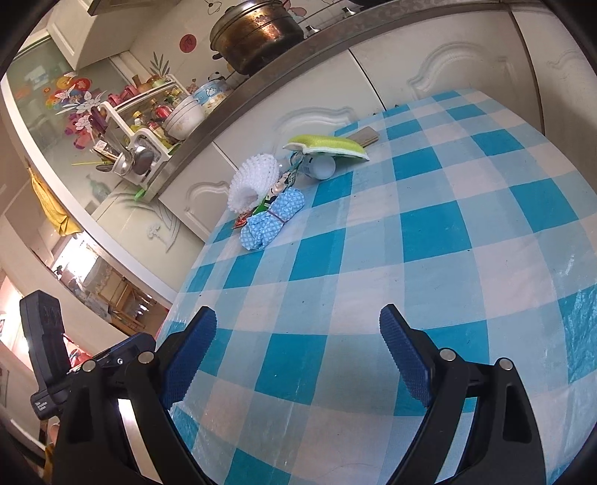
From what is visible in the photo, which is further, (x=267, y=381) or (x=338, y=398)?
(x=267, y=381)

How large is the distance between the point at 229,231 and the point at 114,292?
254.5cm

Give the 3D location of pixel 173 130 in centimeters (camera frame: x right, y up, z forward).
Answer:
(-36.7, 33.9, 53.1)

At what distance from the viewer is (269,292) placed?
23.4 cm

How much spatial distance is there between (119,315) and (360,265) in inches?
117.01

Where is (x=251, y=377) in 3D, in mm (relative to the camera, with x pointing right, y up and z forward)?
(-42, -112, 172)

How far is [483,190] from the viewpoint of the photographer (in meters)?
0.152

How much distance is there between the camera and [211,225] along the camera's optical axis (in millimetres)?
816

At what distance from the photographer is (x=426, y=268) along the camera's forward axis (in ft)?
0.491

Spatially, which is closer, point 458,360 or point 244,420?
point 458,360

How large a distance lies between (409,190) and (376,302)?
0.411ft

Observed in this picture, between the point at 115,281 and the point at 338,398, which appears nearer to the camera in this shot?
the point at 338,398

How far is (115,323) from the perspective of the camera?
1.948 meters

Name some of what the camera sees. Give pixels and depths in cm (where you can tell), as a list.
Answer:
- yellow-green sponge (328, 147): 26.8 cm
- white foam net (253, 183)
- small white bottle (320, 166): 30.6 cm
- bundled blue cloth (270, 223): 28.3 cm

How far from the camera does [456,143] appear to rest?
0.209 meters

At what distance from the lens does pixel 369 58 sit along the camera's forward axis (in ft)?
1.040

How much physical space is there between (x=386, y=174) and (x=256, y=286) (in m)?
0.200

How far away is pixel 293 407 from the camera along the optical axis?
135mm
